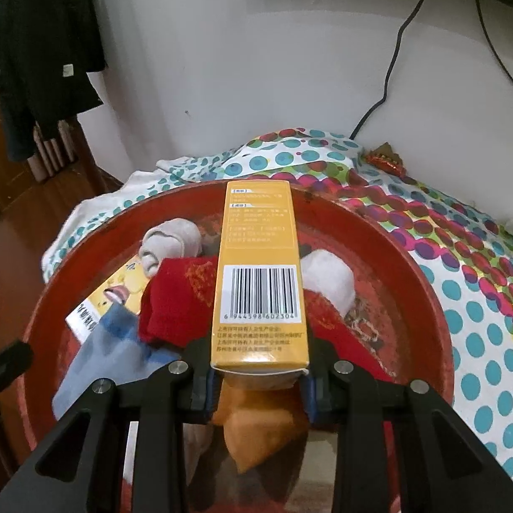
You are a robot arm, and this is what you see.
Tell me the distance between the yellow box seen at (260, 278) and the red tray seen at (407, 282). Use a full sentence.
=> The actual distance between the yellow box seen at (260, 278) and the red tray seen at (407, 282) is close to 147 mm.
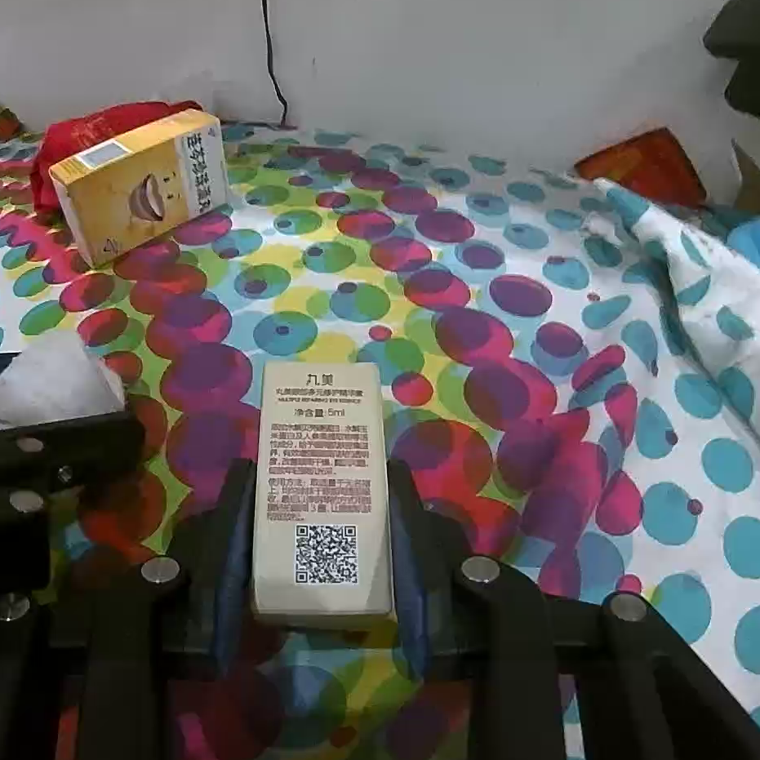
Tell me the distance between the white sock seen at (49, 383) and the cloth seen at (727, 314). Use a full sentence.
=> The actual distance between the white sock seen at (49, 383) and the cloth seen at (727, 314) is close to 254 mm.
